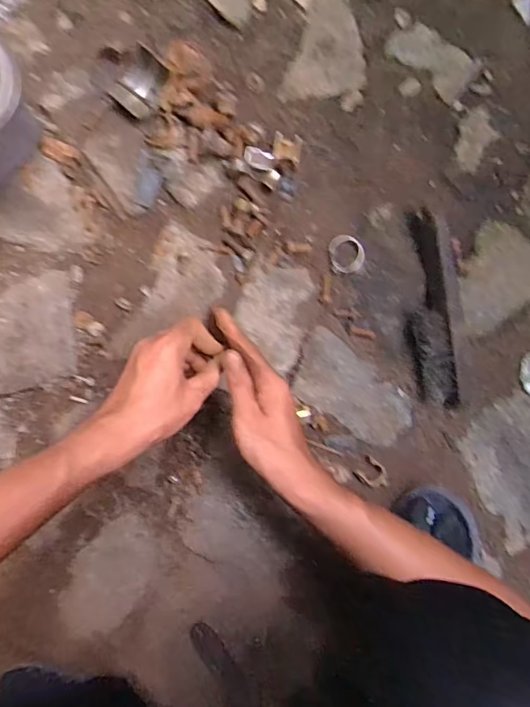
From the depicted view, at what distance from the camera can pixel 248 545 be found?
0.573 m

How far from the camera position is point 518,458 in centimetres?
58.1

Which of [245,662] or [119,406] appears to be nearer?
[119,406]

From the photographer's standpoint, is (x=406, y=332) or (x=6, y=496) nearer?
(x=6, y=496)

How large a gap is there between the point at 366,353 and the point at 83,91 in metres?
0.442

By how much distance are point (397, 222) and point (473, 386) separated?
0.703 feet

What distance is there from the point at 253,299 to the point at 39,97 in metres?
0.331

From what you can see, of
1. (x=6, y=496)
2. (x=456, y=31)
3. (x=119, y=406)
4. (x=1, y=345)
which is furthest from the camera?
(x=456, y=31)

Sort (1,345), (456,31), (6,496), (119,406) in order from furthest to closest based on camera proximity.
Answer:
(456,31) > (1,345) > (119,406) > (6,496)

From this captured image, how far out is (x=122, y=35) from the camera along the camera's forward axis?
21.75 inches

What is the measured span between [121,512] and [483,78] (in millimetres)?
669

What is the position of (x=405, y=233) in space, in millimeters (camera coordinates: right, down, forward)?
(164, -140, 566)

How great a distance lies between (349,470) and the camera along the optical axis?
57.7 cm

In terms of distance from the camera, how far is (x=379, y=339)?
576 mm

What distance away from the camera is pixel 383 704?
1.713 ft

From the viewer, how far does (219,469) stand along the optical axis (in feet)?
1.865

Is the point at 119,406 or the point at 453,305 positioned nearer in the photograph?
the point at 119,406

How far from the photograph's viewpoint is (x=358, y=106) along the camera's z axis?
561mm

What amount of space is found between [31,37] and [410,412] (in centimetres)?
61.6

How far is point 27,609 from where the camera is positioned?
568 mm

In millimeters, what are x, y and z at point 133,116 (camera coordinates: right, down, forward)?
(-149, -268, 551)

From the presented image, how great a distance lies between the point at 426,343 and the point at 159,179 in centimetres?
35.9

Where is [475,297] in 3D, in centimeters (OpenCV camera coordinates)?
(24.6, -6.6, 56.8)
